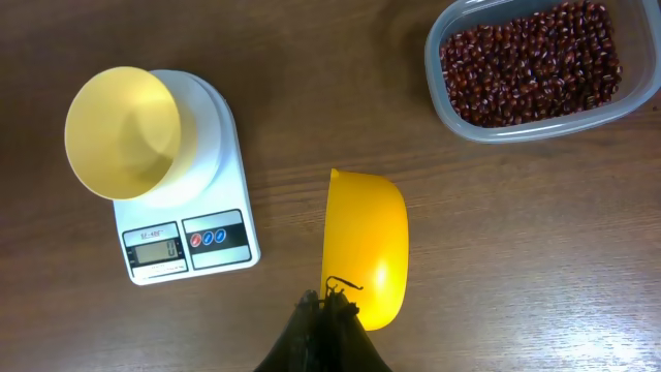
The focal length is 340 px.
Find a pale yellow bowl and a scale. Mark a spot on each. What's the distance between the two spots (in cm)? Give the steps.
Pale yellow bowl: at (122, 130), depth ≈ 34.6 cm
Scale: at (184, 225), depth ≈ 35.3 cm
Offset across the image ≈ 11.7 cm
Depth offset = 35.3 − 34.6 = 0.7 cm
Straight-line distance = √(offset across the image² + depth offset²) = √(11.7² + 0.7²) = 11.7 cm
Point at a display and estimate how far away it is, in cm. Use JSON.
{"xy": [159, 251], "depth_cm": 36.0}
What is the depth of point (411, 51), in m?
0.340
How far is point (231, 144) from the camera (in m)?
0.346
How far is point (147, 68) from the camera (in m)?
0.393
